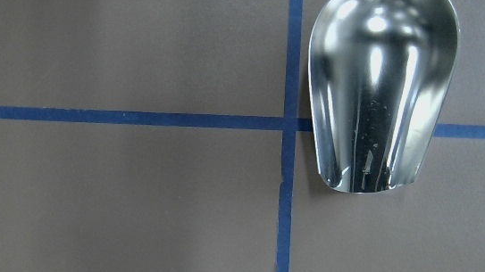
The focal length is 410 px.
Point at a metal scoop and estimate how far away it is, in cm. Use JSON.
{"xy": [382, 50], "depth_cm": 27.9}
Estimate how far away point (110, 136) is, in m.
0.317
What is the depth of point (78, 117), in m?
0.318
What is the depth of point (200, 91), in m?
0.315
